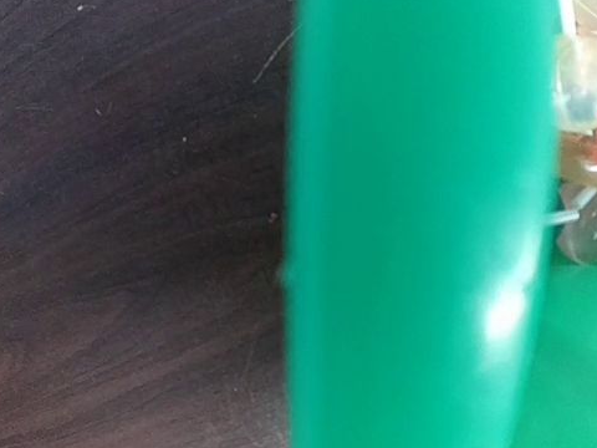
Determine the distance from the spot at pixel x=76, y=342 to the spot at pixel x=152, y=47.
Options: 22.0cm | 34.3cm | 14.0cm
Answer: 14.0cm
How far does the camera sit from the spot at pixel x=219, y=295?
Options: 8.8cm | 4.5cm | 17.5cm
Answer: 17.5cm
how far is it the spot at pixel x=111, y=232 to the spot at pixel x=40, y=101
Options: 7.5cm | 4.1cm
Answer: 7.5cm
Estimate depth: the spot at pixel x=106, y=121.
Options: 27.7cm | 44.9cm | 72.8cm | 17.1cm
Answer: 17.1cm
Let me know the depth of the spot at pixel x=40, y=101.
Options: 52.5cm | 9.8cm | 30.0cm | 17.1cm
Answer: 17.1cm
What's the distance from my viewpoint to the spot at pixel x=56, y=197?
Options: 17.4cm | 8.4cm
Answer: 17.4cm
